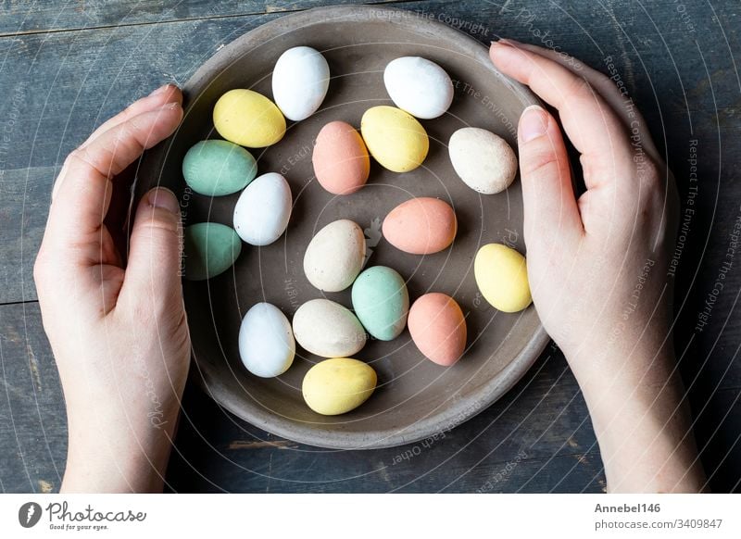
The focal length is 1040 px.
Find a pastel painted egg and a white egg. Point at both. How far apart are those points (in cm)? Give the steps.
Pastel painted egg: at (266, 341), depth ≈ 46.6 cm
White egg: at (300, 82), depth ≈ 46.8 cm
Gap across the image ≈ 11.7 cm
Depth gap = 46.8 − 46.6 = 0.2 cm
Total distance = √(gap across the image² + depth gap²) = √(11.7² + 0.2²) = 11.7 cm
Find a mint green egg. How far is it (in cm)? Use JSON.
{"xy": [381, 302], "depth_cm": 46.2}
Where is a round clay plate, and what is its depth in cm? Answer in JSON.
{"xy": [281, 261], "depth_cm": 48.1}
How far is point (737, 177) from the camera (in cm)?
48.8
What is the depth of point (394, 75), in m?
0.471
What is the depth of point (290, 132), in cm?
48.5
